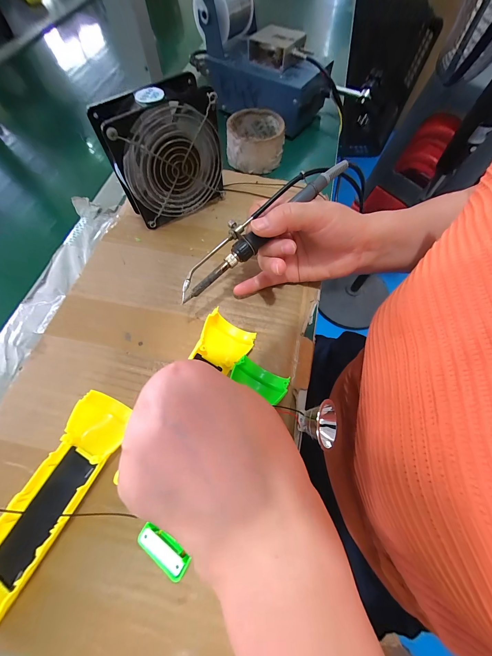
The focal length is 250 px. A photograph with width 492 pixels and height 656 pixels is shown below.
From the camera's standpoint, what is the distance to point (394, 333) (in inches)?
8.38

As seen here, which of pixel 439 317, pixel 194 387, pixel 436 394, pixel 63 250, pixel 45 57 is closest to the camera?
pixel 194 387

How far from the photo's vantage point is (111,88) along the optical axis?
1.903 ft

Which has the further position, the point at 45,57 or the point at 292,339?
the point at 45,57

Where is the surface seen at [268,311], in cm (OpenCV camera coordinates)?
(2.6, -1.9, 28.0)

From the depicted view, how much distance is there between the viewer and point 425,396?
0.171m

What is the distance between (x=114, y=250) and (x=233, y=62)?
0.369 m

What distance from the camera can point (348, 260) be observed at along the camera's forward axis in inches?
10.13

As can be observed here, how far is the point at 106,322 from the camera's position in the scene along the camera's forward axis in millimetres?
270

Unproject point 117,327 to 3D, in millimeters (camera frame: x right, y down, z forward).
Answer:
(-139, -1, 267)

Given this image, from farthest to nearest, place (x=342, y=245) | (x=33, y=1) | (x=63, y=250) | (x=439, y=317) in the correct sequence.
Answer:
(x=33, y=1), (x=63, y=250), (x=342, y=245), (x=439, y=317)

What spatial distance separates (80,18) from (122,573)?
1823 mm

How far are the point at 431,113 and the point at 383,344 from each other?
41.15 inches

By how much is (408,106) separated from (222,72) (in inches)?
51.84

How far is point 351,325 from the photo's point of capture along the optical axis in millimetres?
1081

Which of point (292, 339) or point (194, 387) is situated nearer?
point (194, 387)

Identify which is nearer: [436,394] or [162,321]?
[436,394]

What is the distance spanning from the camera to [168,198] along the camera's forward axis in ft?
0.993

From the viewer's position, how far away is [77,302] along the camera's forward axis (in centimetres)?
28.2

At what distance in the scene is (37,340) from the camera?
0.870 ft

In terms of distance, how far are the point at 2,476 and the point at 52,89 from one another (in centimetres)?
107.3

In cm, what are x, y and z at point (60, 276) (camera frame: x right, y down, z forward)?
(-22.9, -6.3, 30.4)

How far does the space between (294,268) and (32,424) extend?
299 millimetres
